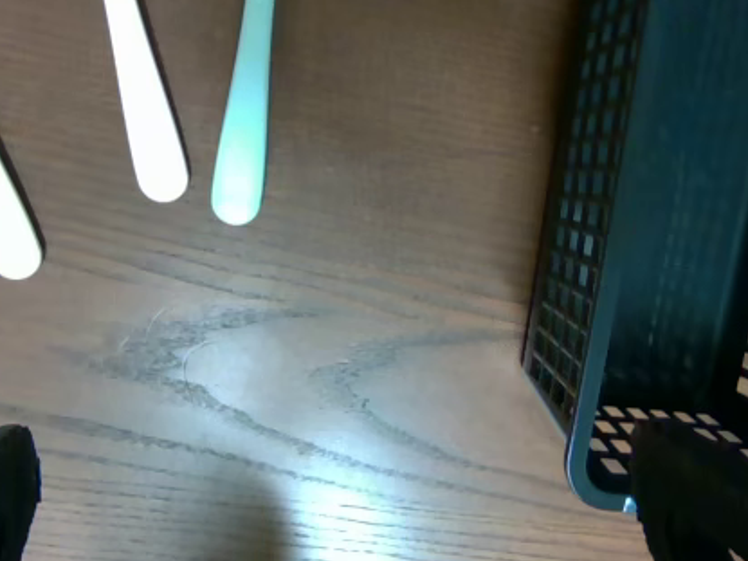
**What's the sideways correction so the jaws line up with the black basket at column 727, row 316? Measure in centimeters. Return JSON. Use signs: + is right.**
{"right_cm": 18.9}

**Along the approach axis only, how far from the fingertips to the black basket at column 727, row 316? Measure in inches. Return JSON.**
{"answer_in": 6.9}

